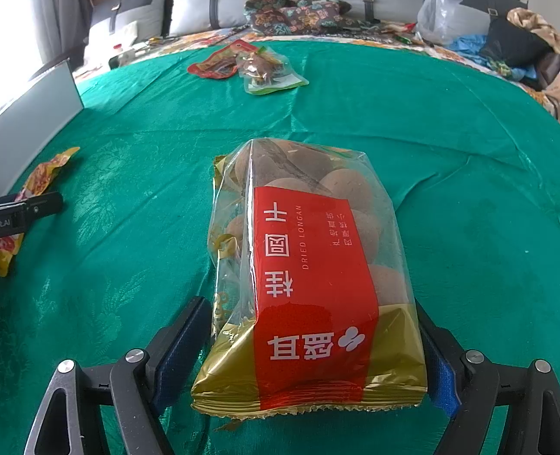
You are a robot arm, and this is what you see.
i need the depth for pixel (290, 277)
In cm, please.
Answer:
7.3 cm or so.
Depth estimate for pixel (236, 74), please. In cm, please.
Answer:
Looks like 31.2 cm.
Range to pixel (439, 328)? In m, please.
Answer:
I'd estimate 0.078 m.
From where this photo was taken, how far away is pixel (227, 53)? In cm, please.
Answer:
About 34.3 cm from the camera.
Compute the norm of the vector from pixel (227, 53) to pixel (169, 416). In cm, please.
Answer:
That's roughly 43.3 cm.
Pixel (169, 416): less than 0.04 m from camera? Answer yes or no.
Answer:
no
